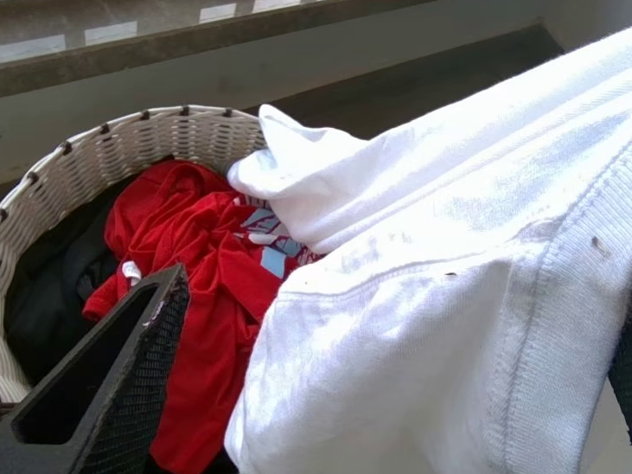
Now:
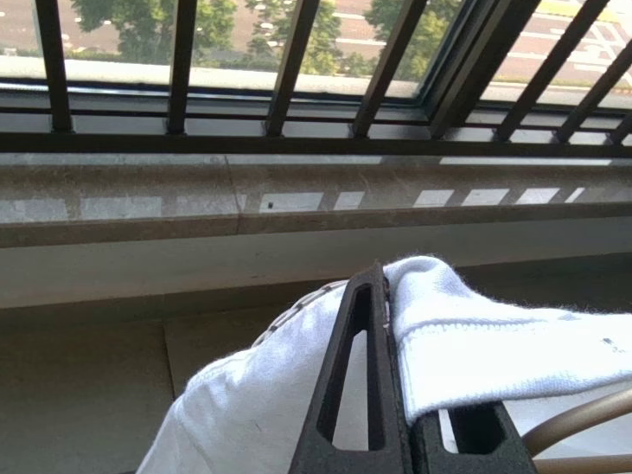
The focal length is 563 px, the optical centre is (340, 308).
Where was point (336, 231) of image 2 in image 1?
[87, 80]
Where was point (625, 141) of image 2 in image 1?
out of view
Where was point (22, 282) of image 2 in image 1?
out of view
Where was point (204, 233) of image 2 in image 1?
out of view
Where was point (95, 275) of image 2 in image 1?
out of view
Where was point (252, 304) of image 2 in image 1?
hidden
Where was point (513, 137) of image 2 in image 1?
out of view
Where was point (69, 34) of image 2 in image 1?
out of view
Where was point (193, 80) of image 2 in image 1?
out of view
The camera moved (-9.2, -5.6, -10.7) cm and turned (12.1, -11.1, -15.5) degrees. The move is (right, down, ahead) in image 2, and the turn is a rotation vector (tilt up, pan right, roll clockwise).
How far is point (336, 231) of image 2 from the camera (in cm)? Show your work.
In image 1: (87, 80)
Lens distortion: small
Corrected for the turn = (87, 80) rotated by (-12.1, 11.1, 15.5) degrees = (266, 179)
Shift in x = 266 - 336 = -70 px
Pixels from centre = 266 - 340 = -74 px
Depth = (focal length * move right - pixels from centre * move ahead) / shift = (563 * (-9.2) - (-74) * (-10.7)) / (-70) = (-5179.6 - 791.8) / (-70) = -5971.4 / (-70) = 85.3 cm
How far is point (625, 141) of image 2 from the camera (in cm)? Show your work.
In image 1: out of view, so can't triangulate
Estimated depth ~ 100.5 cm
